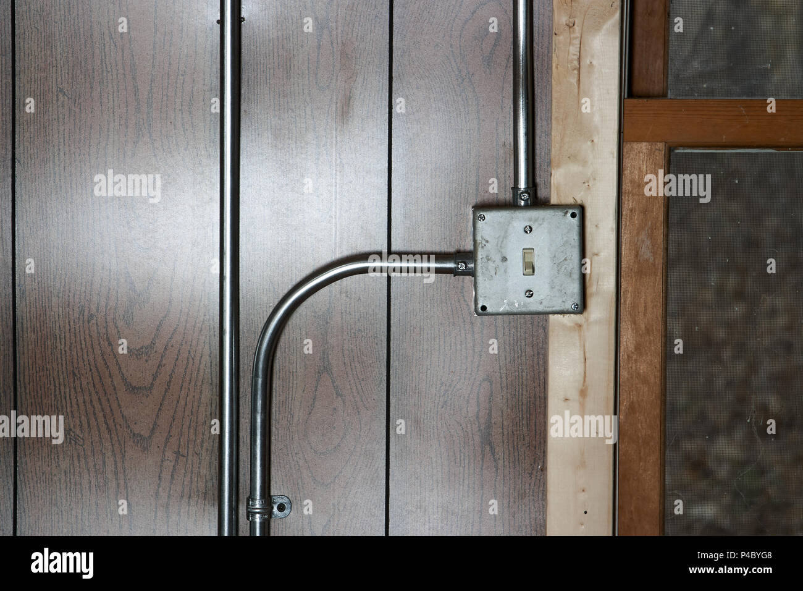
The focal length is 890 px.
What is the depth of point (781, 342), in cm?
86.2
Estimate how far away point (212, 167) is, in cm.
86.8
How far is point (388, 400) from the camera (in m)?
0.876
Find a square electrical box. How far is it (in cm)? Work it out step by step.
Position in the image: (529, 259)
Edge pixels: (474, 285), (582, 234)
Apparent size = √((582 − 474)² + (285 − 234)²) = 119 px
True size ≈ 11.3 cm
Depth = focal length × true size ÷ apparent size = 890 × 11.3 ÷ 119 = 84.5 cm
